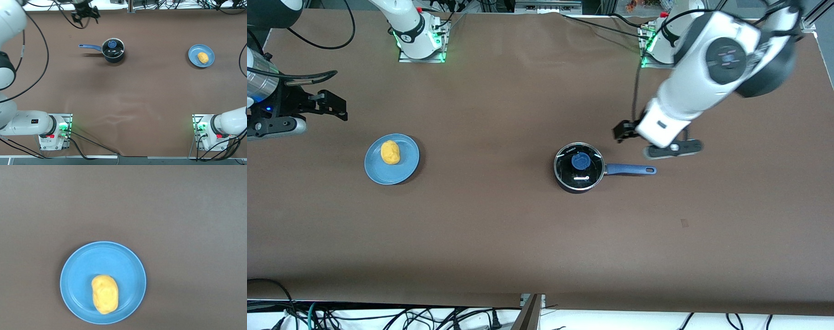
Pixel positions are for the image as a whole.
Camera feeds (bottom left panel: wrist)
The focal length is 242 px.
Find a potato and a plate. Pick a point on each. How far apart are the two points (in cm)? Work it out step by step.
Potato: at (104, 293), depth ≈ 53.2 cm
Plate: at (76, 269), depth ≈ 55.7 cm
Difference in the image plane ≈ 8.3 cm
Depth difference = 55.7 − 53.2 = 2.5 cm
Total distance = √(difference in the image plane² + depth difference²) = √(8.3² + 2.5²) = 8.7 cm
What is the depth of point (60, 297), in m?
0.580
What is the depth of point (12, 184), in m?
0.519
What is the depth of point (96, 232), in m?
0.545
